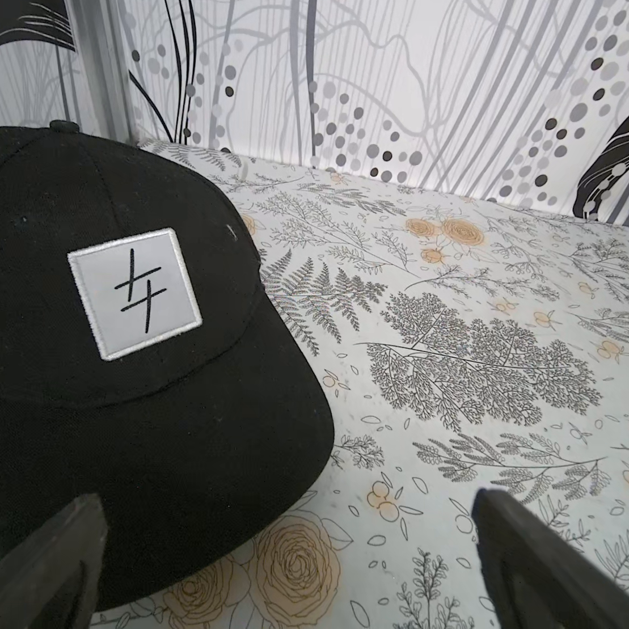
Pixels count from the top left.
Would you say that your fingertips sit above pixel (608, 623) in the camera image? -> Yes
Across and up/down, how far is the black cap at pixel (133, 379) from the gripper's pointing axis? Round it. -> Left: 7 centimeters, down: 3 centimeters
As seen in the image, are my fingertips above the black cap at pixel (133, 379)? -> No
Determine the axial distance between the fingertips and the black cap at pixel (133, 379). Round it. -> 8 centimeters
